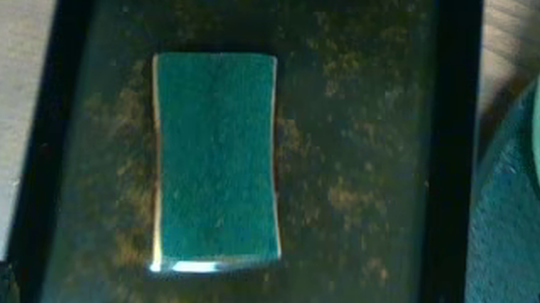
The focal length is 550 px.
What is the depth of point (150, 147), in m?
0.255
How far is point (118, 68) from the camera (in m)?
0.259
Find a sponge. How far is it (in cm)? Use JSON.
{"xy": [216, 199], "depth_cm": 23.0}
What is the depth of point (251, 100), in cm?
23.9
